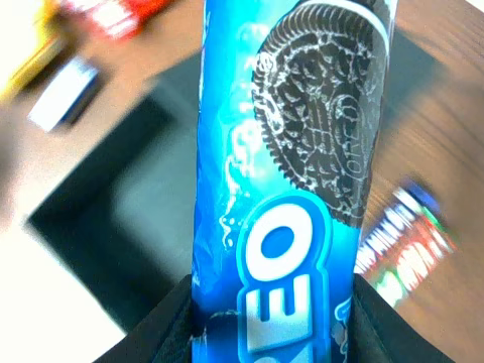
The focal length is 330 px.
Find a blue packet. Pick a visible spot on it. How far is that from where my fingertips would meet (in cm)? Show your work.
Where the fingertips would meet: pixel (266, 300), depth ≈ 9.5 cm
Blue packet: pixel (295, 54), depth ≈ 6.4 cm
Ahead = object depth - fingertip depth = 6.4 - 9.5 = -3.1 cm
Right of the fingertips ≈ 0.6 cm
Down from the fingertips ≈ -5.9 cm
Straight-line distance = √(ahead² + right² + down²) = √((-3.1)² + 0.6² + (-5.9)²) = 6.7 cm
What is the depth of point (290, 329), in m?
0.07
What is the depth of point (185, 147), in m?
0.38
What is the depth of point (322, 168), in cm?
6.6
